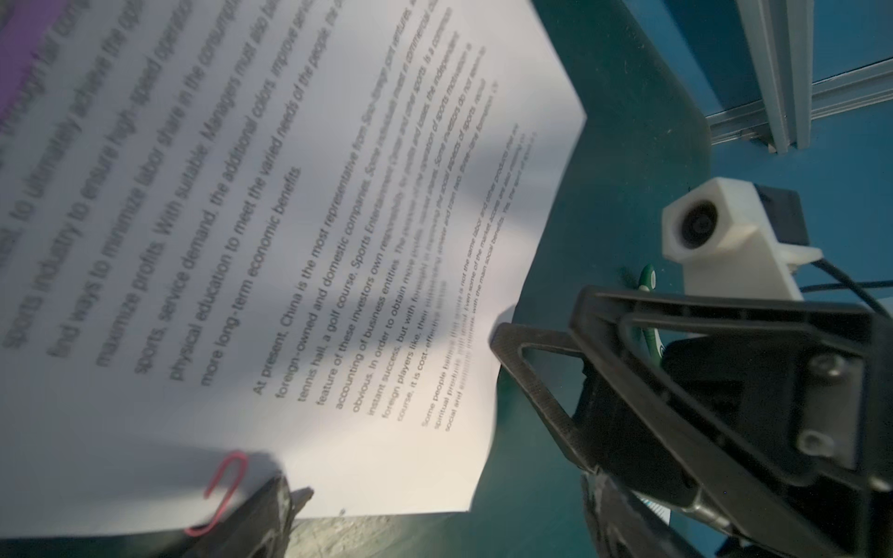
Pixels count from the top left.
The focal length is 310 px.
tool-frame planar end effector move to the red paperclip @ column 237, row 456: Left: 2.3 inches; up: 0.5 inches
